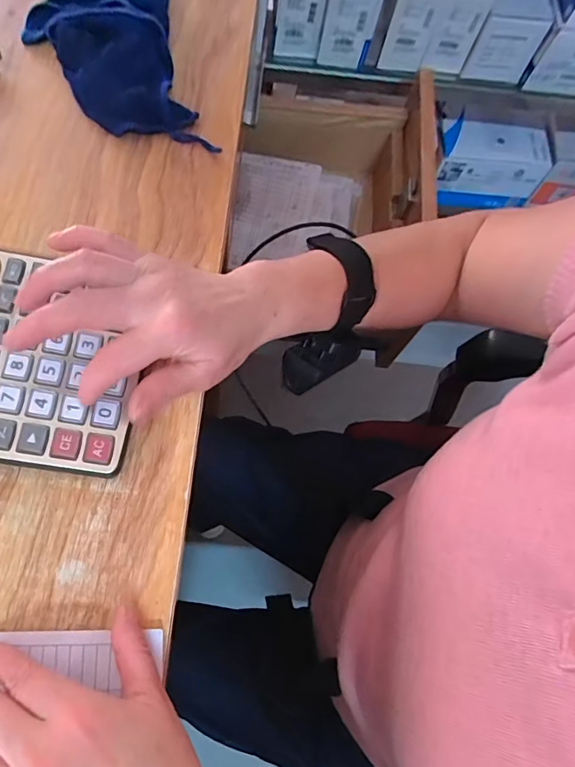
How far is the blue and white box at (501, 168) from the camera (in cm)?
84.6
